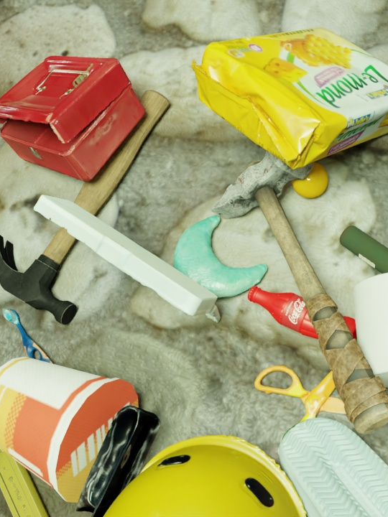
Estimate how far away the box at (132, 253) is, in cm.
68.2
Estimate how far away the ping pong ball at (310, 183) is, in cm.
73.0
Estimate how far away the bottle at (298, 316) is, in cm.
68.1
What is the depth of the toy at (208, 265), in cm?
73.3
